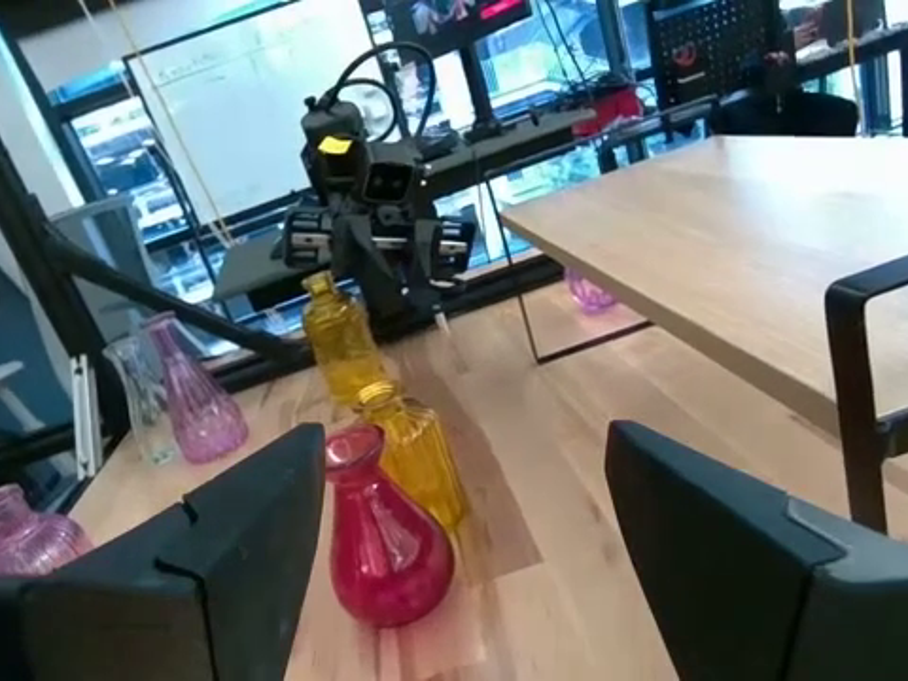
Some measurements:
In this frame rotated by 180 degrees, is the pink vase at (x=33, y=541) to the left or right of the red vase at (x=390, y=555)?
=> right
If a crop mistakenly cut the pink vase at (x=33, y=541) out of the photo, which half was kept, left or right?
=> right
